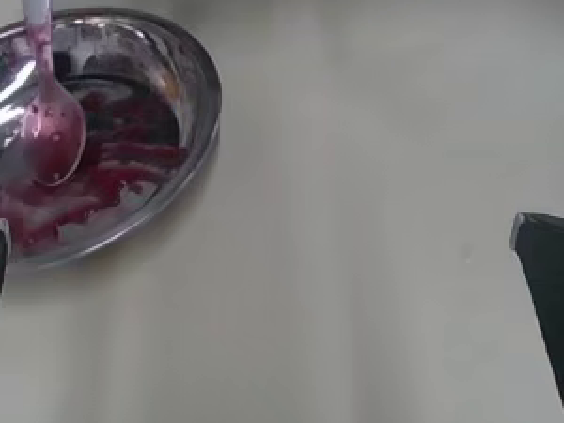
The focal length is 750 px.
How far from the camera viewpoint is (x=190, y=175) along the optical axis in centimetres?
26.2

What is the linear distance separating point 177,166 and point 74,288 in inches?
2.35

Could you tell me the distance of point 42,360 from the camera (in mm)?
243

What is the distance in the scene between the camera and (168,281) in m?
0.257

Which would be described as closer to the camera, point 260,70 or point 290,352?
point 290,352

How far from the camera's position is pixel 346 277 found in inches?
9.89

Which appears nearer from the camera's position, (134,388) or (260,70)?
(134,388)

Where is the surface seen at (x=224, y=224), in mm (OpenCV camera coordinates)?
(-21, 5, 270)

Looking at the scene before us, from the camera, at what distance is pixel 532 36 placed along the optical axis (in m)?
0.313

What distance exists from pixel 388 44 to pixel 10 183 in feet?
0.545

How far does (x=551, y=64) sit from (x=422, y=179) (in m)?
0.078

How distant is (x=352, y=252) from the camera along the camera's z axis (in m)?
0.257

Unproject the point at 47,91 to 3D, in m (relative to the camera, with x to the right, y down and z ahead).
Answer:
(-0.101, -0.052, 0.313)

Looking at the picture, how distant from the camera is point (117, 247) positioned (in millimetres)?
267

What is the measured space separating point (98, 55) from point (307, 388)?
0.560 ft

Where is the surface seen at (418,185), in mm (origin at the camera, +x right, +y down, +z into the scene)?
(47, -10, 271)

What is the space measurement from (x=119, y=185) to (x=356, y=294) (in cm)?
10.0

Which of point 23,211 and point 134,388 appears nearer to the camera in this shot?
point 134,388

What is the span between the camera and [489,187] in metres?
0.268

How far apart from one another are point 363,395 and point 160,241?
0.296ft

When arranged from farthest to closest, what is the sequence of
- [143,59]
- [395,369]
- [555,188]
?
[143,59]
[555,188]
[395,369]

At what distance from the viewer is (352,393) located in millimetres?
226

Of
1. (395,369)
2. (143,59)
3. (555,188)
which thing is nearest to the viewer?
(395,369)
